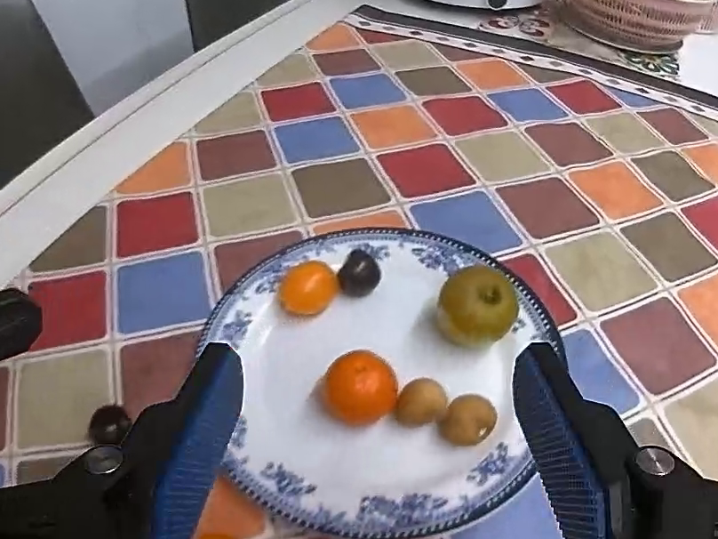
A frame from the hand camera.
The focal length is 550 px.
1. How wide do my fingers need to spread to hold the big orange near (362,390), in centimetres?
3.8 centimetres.
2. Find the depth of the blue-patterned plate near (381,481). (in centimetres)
25.7 centimetres.
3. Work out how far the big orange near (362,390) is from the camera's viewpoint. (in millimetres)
271 millimetres.
